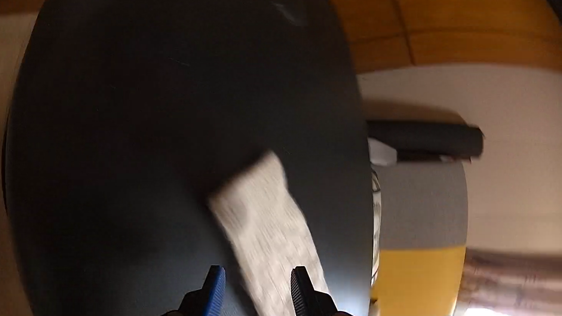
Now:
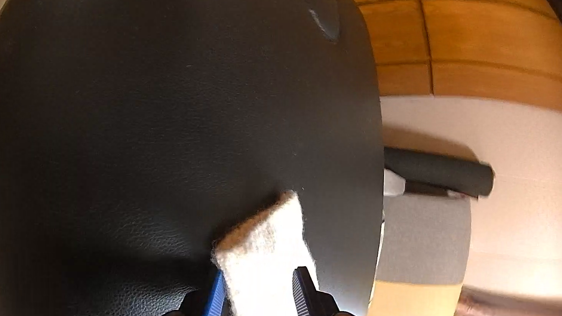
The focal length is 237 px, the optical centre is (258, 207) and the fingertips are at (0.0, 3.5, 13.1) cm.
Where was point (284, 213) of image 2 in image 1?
[268, 170]
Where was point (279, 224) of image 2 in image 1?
[266, 187]
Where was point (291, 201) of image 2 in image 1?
[273, 161]
